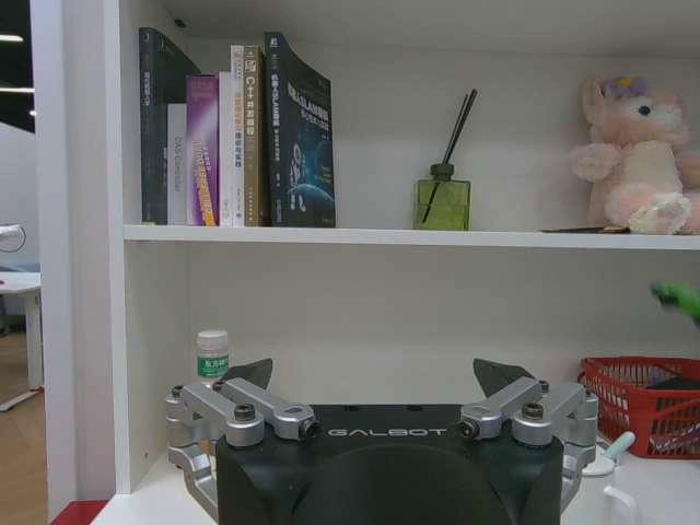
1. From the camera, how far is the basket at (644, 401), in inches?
25.1 in
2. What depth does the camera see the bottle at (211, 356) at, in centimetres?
56.0 cm
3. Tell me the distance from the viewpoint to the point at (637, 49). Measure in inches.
28.8 in
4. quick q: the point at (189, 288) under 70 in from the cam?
yes
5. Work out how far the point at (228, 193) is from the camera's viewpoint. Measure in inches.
22.8 in
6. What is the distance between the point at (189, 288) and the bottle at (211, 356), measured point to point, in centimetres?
24.0 cm
